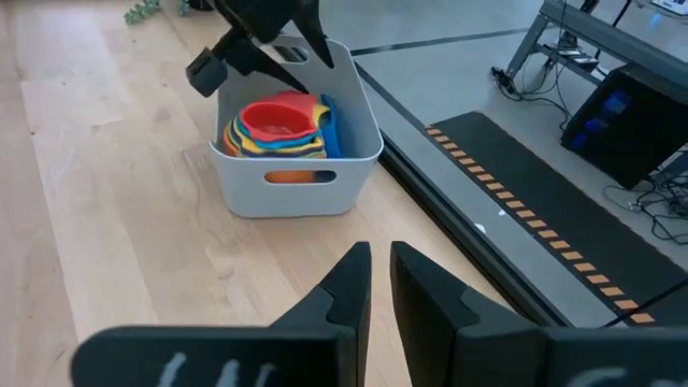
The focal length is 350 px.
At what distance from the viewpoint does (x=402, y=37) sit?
2.55 meters

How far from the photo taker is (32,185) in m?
0.29

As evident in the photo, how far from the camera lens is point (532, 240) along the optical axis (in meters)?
1.47

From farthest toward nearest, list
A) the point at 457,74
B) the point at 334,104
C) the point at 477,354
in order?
the point at 457,74 → the point at 334,104 → the point at 477,354

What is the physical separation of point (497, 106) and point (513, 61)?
478 mm

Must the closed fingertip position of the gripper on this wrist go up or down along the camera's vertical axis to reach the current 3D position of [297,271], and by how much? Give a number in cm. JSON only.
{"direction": "down", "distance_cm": 4.4}

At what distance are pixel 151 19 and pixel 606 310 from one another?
1655 mm

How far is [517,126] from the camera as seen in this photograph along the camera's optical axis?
80.57 inches

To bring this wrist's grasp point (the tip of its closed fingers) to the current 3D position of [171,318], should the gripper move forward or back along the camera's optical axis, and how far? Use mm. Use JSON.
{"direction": "forward", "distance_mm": 136}

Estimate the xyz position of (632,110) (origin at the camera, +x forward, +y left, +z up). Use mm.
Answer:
(1700, -1419, 423)

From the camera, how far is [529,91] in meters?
2.32

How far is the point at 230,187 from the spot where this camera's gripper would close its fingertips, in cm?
20.1

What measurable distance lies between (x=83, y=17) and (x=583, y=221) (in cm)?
187.8

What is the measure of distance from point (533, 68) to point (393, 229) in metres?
2.70

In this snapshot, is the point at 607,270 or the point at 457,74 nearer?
the point at 607,270

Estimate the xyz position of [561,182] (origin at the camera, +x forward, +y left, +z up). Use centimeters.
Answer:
(177.0, -111.0, 7.0)

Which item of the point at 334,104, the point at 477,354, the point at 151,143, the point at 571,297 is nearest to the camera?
the point at 477,354

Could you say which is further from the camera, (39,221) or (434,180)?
(434,180)

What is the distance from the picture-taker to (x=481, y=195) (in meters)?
1.60

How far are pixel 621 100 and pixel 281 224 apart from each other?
207.6 cm

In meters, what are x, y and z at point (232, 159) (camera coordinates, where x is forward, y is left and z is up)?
(0.253, 0.081, 0.026)

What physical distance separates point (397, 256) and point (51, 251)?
0.946ft

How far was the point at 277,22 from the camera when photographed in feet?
0.88

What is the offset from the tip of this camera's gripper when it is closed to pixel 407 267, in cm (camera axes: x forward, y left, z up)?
(-2.4, -0.5, 0.1)

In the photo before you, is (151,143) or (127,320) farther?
(151,143)

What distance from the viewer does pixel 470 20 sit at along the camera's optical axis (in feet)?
9.95

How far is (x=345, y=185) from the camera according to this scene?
30.0 cm
